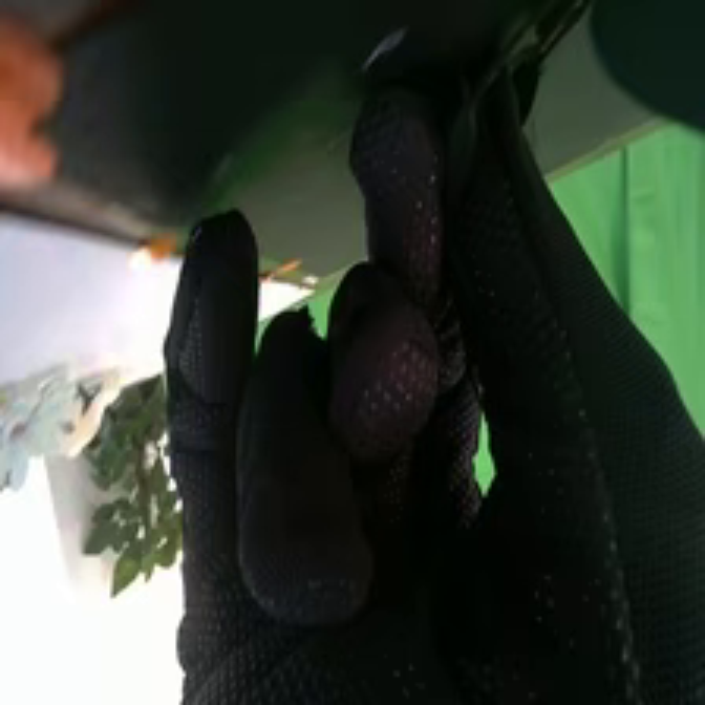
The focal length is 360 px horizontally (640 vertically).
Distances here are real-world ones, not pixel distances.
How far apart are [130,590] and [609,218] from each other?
11.270 feet

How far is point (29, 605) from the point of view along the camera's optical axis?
7.576 ft

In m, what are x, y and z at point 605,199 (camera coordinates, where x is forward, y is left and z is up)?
(1.070, -0.758, 0.257)

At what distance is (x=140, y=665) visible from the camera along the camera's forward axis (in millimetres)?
2887

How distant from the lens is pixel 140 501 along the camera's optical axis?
109.49 inches

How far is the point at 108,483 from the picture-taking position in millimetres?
2651

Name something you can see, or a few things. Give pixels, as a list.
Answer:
- leafy stem [514, 45]

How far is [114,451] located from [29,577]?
622 mm

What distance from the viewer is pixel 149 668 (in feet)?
9.76

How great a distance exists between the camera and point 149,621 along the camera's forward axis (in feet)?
9.91

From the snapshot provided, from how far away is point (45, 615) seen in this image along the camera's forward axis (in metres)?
2.37

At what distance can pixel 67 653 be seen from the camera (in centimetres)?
244.8

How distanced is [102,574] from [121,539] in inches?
7.61

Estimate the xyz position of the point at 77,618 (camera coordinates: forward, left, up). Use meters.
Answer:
(2.512, 1.987, -1.076)
